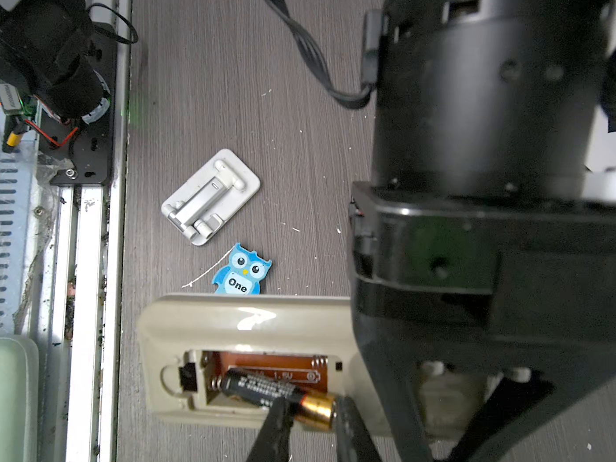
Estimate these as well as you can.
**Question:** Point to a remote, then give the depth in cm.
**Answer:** (241, 323), 10.2 cm

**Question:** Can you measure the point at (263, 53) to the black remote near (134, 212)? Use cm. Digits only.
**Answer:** Not in this picture.

